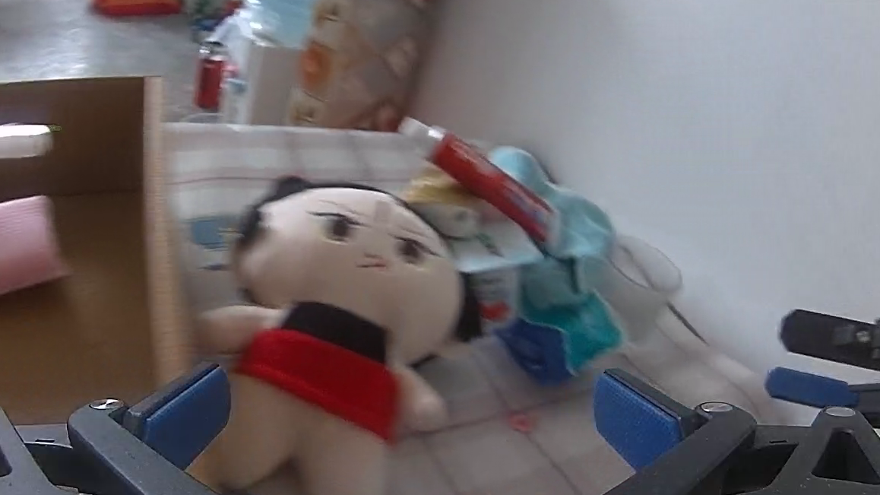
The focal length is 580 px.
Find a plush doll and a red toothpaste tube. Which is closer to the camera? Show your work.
Plush doll: at (353, 283), depth: about 31.1 cm
Red toothpaste tube: at (454, 156), depth: about 41.0 cm
Comparison: 31.1 < 41.0
Closer: plush doll
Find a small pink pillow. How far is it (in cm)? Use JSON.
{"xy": [7, 245], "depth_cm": 33.4}
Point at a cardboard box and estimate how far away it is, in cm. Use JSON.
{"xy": [108, 331], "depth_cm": 34.8}
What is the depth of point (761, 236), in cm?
48.2
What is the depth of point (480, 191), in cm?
42.1
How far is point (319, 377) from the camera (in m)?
0.278
